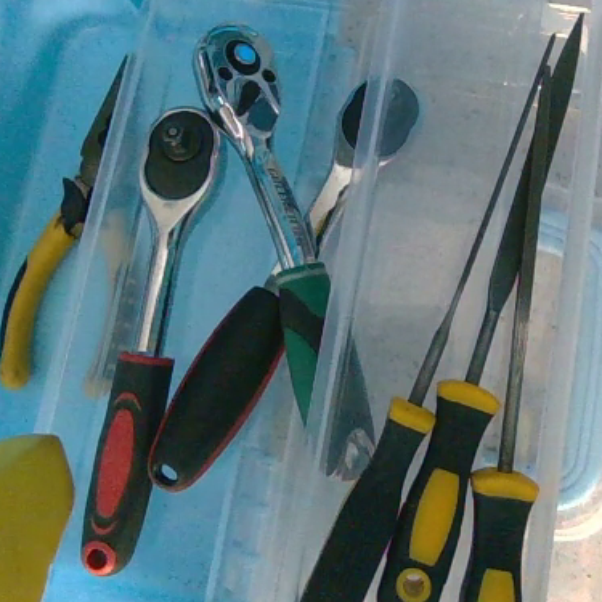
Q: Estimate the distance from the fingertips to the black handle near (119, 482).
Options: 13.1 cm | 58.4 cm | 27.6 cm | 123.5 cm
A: 13.1 cm
